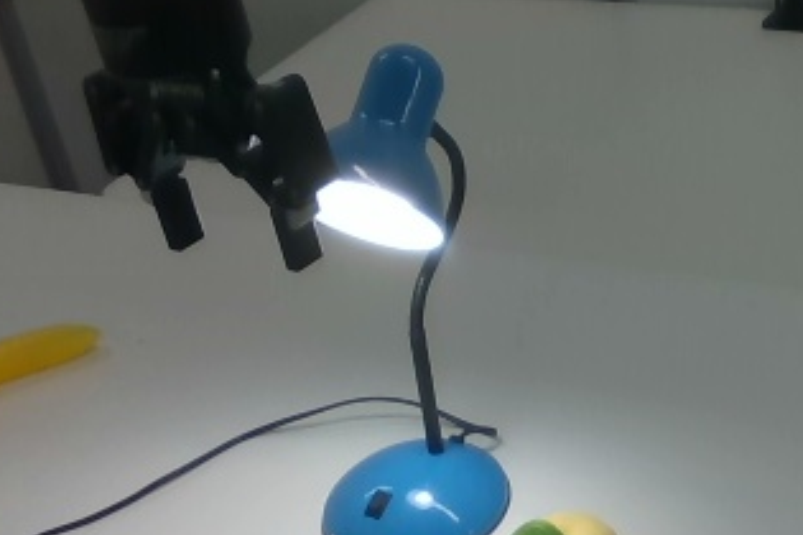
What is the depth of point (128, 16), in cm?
74.6
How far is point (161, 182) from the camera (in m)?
0.85
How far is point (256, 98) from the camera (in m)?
0.76
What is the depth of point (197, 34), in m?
0.76
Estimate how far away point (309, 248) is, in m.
0.81
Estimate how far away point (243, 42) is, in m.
0.78
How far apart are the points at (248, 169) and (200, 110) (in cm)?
3.9
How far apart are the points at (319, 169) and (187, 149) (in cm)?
7.9
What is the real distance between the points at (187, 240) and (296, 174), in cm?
13.0
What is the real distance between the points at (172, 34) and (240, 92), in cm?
4.4
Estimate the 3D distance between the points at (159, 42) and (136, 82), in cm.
2.7
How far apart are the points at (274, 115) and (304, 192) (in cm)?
4.2
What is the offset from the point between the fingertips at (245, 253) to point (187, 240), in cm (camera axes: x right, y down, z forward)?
-3.8, -0.8, 2.1
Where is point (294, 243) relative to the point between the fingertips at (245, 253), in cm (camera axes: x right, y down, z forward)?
3.5, -0.3, -3.9
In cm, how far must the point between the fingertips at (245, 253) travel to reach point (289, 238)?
5.3
